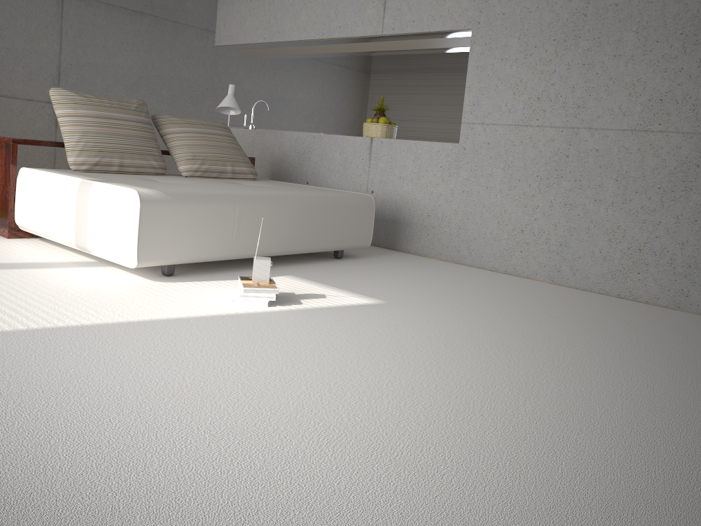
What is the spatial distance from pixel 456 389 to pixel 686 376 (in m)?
1.16

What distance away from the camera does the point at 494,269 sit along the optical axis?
5008 millimetres

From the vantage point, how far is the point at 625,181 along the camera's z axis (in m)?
4.30

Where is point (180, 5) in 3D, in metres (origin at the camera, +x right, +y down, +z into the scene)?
(-2.18, -3.30, 7.63)

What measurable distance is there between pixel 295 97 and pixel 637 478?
8487 mm

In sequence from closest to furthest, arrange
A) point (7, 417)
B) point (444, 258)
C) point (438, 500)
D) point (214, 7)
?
point (438, 500), point (7, 417), point (444, 258), point (214, 7)

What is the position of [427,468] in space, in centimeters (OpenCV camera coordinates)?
(21, 55, 170)

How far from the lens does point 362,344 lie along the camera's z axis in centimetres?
273

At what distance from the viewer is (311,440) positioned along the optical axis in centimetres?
180

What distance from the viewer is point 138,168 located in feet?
15.3

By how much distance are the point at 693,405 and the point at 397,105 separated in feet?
28.4

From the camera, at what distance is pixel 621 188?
432 cm

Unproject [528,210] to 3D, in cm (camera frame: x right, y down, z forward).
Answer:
(139, -41, 478)

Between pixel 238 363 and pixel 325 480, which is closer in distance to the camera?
pixel 325 480

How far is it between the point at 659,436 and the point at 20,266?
3.34m

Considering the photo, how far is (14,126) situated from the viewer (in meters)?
6.45

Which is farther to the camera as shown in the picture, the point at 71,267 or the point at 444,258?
the point at 444,258

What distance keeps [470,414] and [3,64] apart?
632cm

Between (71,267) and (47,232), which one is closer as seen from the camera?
(71,267)

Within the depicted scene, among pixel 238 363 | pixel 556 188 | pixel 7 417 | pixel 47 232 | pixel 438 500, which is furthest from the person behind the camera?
pixel 556 188

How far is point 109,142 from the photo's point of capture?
4497mm

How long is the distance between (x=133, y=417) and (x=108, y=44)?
6.41 metres

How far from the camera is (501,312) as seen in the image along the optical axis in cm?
358
